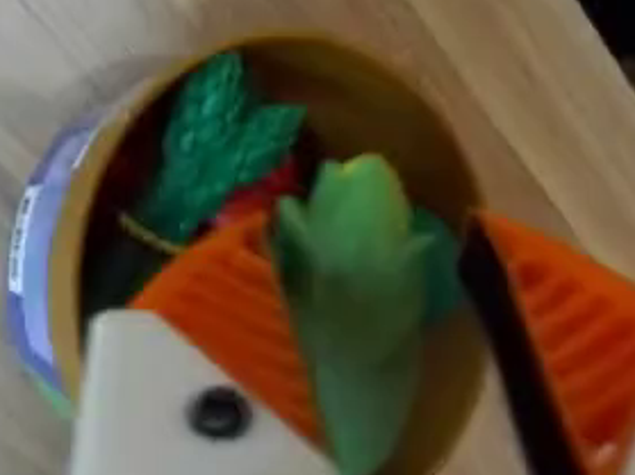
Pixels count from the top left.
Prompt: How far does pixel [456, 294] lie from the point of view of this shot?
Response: Approximately 10.0 inches

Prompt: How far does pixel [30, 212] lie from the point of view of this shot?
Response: Approximately 8.9 inches

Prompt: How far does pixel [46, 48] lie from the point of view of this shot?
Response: Approximately 11.0 inches

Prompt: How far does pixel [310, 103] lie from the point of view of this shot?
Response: Approximately 10.5 inches

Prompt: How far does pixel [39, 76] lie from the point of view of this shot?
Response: Approximately 10.9 inches

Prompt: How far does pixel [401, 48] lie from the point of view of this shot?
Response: Approximately 14.9 inches

